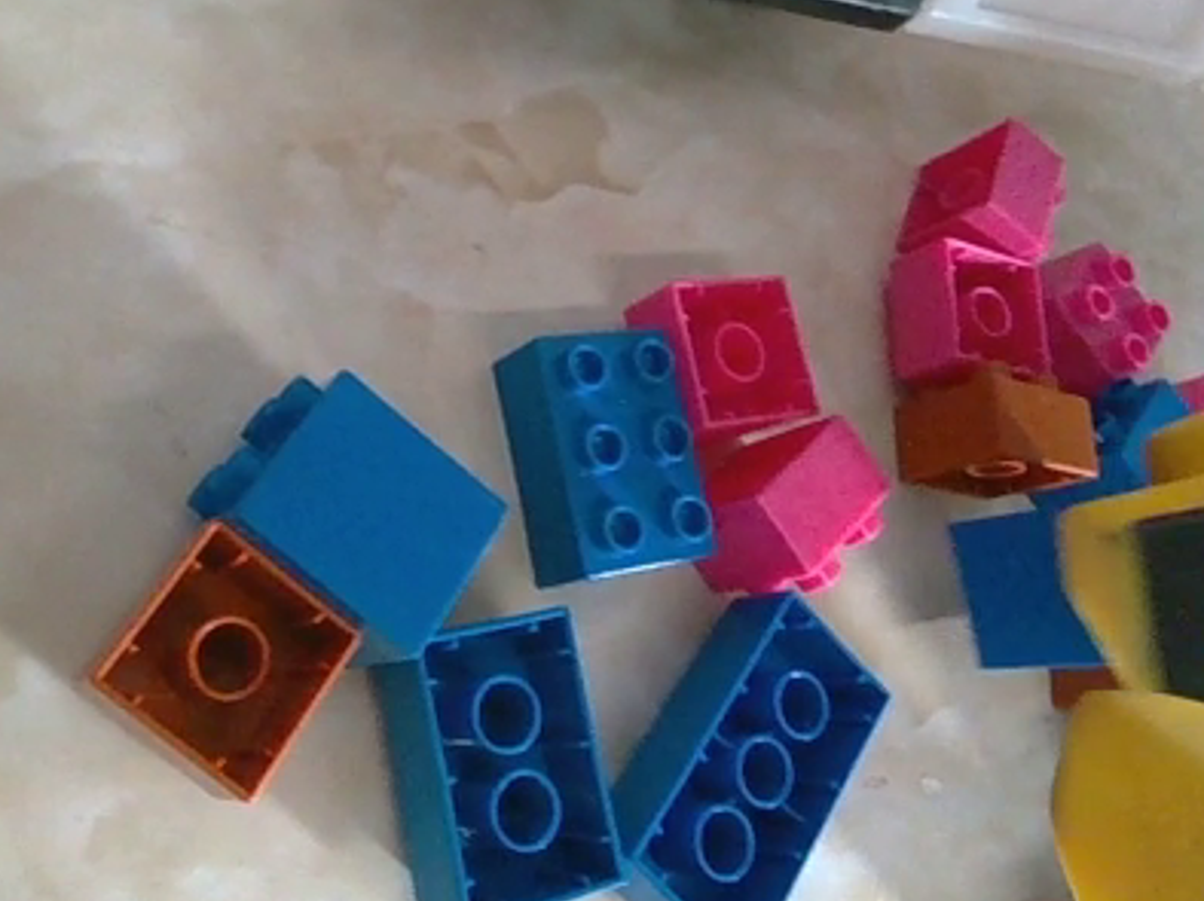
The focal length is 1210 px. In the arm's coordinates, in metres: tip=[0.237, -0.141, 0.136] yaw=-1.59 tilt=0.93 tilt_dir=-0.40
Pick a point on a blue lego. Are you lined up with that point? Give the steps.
Blue lego: pixel (340, 490)
Spot straight below the gripper: (113, 770)
Offset right in the image ≈ 0.025 m
Offset up in the image ≈ 0.043 m
Image right, in the arm's axes = (cos(yaw), sin(yaw)) = (cos(-1.59), sin(-1.59)) = (-0.019, -1.000)
Image up, in the arm's axes = (-sin(yaw), cos(yaw)) = (1.000, -0.019)
Move = offset right × image right + offset up × image up = 0.025 × (-0.019, -1.000) + 0.043 × (1.000, -0.019) = (0.043, -0.026) m
Goal = tip + move = (0.237, -0.141) + (0.043, -0.026) = (0.280, -0.167) m
Distance to move = √(0.043² + (-0.026)²) = 0.050 m
Lined up (within 0.02 m)? 0.050 ≥ 0.02, so no
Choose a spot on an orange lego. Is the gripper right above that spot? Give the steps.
Orange lego: pixel (233, 652)
Spot straight below the gripper: (113, 770)
Offset right in the image ≈ 0.015 m
Offset up in the image ≈ 0.018 m
Image right, in the arm's axes = (cos(yaw), sin(yaw)) = (cos(-1.59), sin(-1.59)) = (-0.019, -1.000)
Image up, in the arm's axes = (-sin(yaw), cos(yaw)) = (1.000, -0.019)
Move = offset right × image right + offset up × image up = 0.015 × (-0.019, -1.000) + 0.018 × (1.000, -0.019) = (0.018, -0.015) m
Goal = tip + move = (0.237, -0.141) + (0.018, -0.015) = (0.255, -0.156) m
Distance to move = √(0.018² + (-0.015)²) = 0.023 m
Lined up (within 0.02 m)? 0.023 ≥ 0.02, so no
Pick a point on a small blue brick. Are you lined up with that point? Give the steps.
Small blue brick: pixel (1028, 621)
Spot straight below the gripper: (113, 770)
Offset right in the image ≈ 0.192 m
Offset up in the image ≈ 0.034 m
Image right, in the arm's axes = (cos(yaw), sin(yaw)) = (cos(-1.59), sin(-1.59)) = (-0.019, -1.000)
Image up, in the arm's axes = (-sin(yaw), cos(yaw)) = (1.000, -0.019)
Move = offset right × image right + offset up × image up = 0.192 × (-0.019, -1.000) + 0.034 × (1.000, -0.019) = (0.030, -0.193) m
Goal = tip + move = (0.237, -0.141) + (0.030, -0.193) = (0.267, -0.334) m
Distance to move = √(0.030² + (-0.193)²) = 0.195 m
Lined up (within 0.02 m)? 0.195 ≥ 0.02, so no
